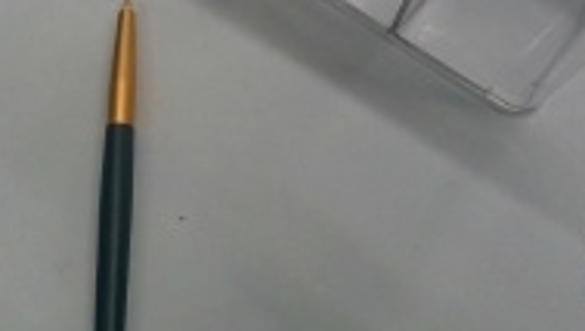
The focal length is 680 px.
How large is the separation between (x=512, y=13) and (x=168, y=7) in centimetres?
9.7

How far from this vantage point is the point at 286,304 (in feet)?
0.550

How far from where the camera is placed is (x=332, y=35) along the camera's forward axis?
0.194 metres

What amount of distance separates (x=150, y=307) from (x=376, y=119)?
0.078 m

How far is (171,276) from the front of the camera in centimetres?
16.6

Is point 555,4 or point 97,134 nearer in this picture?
point 97,134

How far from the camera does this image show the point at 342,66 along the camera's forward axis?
191 millimetres

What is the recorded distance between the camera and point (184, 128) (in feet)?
0.589

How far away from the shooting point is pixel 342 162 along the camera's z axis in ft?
0.595

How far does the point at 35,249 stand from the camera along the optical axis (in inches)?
6.46

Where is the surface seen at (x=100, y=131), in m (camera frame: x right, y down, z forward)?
(-0.052, -0.009, 0.176)

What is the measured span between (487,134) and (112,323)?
10.9cm

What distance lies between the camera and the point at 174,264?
0.167 m

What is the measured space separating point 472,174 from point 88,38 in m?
0.111

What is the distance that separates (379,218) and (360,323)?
2.7 centimetres

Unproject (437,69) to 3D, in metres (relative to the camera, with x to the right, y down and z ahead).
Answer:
(0.039, -0.027, 0.192)

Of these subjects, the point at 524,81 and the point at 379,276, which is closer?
the point at 379,276

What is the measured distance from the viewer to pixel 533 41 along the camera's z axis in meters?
0.196

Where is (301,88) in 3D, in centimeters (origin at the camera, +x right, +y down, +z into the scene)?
(0.2, -2.1, 18.7)

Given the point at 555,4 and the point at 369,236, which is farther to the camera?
the point at 555,4

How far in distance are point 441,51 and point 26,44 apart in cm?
11.6
